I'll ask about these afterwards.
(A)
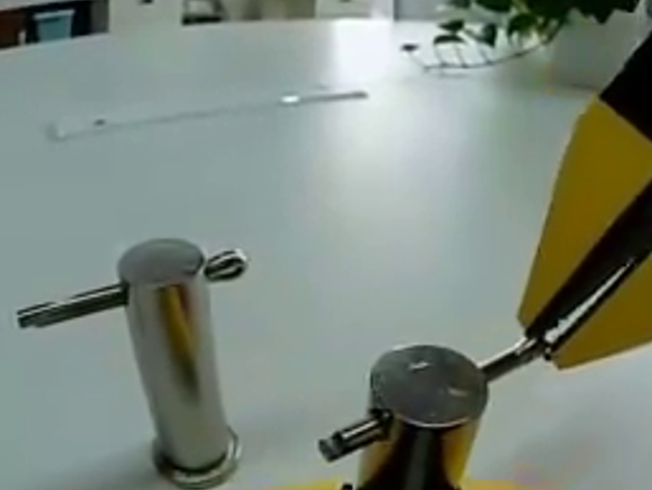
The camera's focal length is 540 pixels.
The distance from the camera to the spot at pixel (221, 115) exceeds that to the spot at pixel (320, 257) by 18.8 cm.
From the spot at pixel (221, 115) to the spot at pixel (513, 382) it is 33.5 cm.
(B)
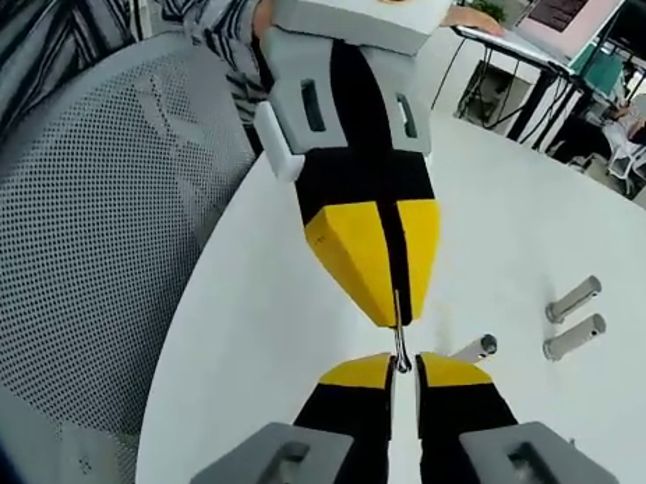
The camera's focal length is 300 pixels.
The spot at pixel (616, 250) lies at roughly 30.2 cm from the camera.
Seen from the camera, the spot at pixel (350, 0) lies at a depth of 8.8 cm.
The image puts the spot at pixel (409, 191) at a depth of 11.0 cm.
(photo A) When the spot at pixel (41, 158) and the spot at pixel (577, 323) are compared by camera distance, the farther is the spot at pixel (41, 158).
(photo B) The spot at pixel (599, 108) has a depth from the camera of 128.4 cm.
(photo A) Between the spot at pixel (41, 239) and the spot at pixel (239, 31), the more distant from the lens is the spot at pixel (239, 31).
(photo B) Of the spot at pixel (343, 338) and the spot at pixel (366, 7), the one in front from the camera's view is the spot at pixel (366, 7).
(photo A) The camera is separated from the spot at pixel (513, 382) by 17.5 cm.
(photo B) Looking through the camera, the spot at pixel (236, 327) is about 20.2 cm away.
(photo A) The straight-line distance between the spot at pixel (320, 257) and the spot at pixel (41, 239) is 14.0 cm.
